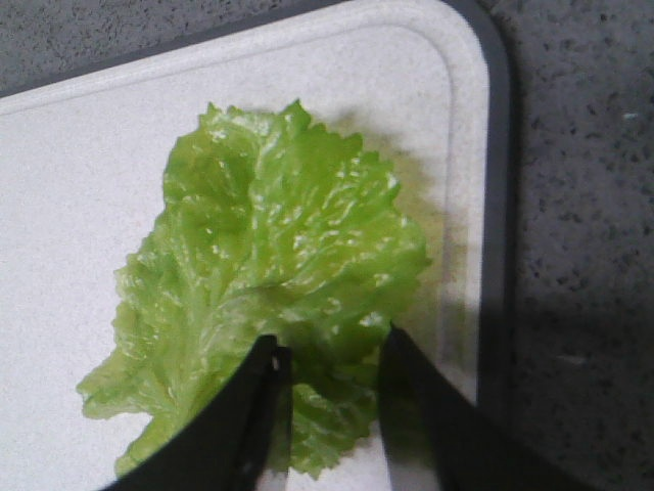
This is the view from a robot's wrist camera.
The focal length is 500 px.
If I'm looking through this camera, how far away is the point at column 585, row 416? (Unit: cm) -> 11.6 cm.
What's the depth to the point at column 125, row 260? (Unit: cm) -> 19.9 cm.
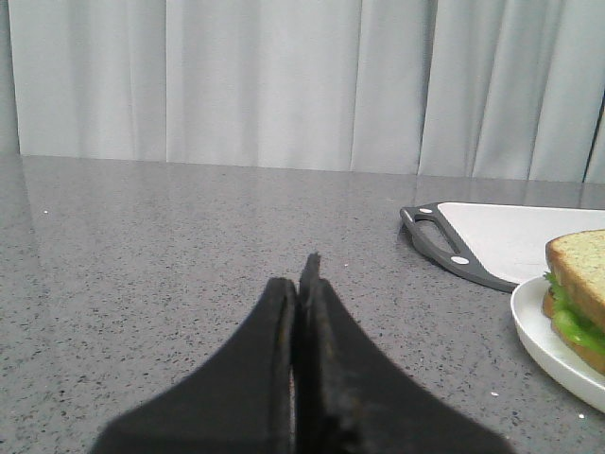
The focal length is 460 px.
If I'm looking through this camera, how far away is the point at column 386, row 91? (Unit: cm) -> 75.6 cm.
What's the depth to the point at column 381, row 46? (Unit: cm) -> 73.3 cm.
